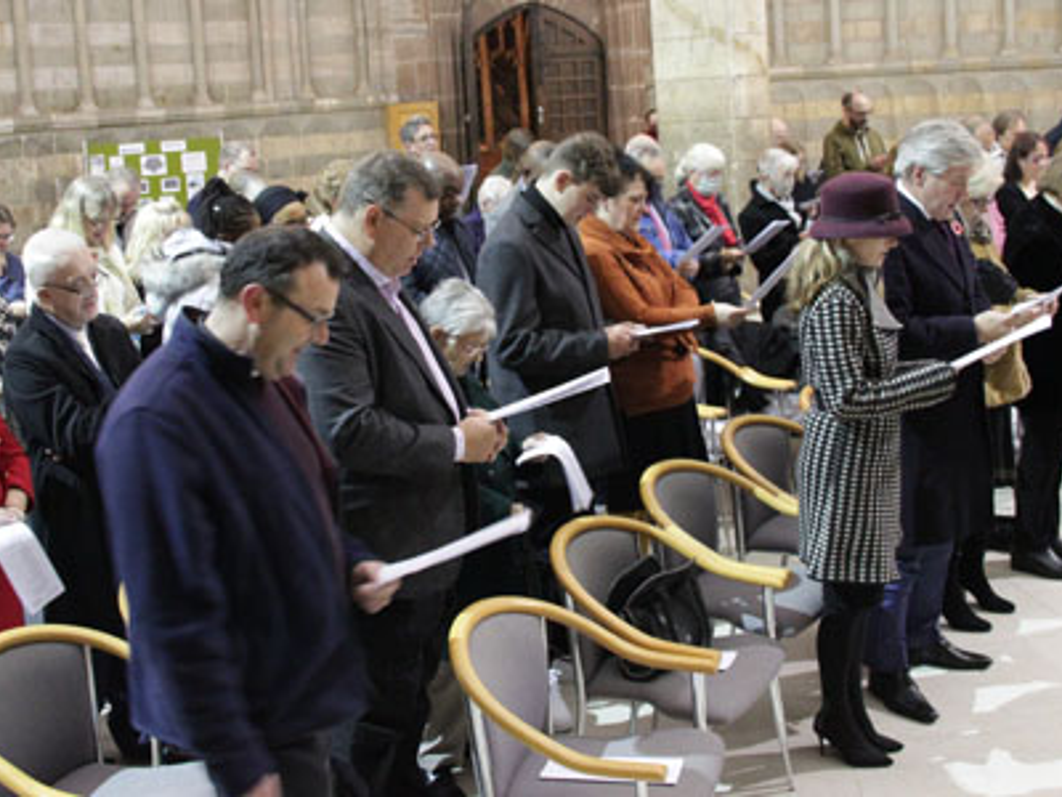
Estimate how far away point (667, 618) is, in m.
3.79
